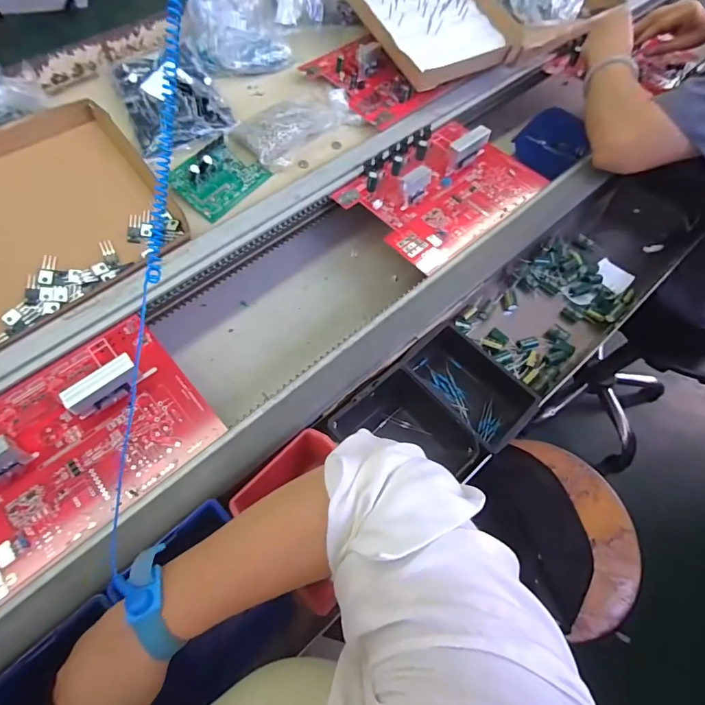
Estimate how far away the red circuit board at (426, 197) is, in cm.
63.8
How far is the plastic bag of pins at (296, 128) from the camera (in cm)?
67.3
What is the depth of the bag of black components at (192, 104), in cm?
66.8
